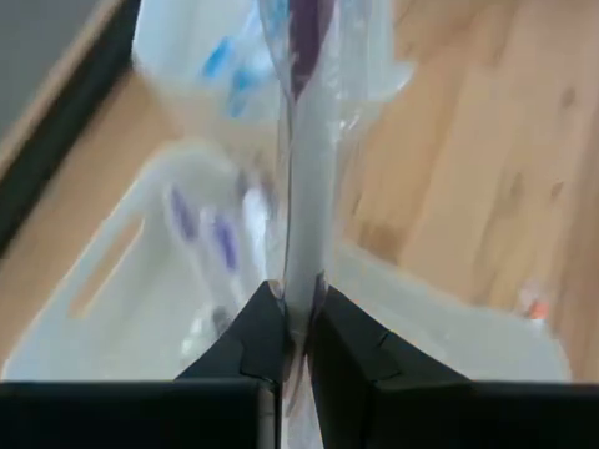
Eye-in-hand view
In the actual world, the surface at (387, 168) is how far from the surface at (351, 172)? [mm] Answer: 25 mm.
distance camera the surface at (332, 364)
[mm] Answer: 76 mm.
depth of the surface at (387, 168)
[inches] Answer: 11.0 in.
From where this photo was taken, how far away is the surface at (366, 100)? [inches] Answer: 11.5 in.
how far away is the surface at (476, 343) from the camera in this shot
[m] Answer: 0.249 m.
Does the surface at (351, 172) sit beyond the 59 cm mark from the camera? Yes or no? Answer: No.
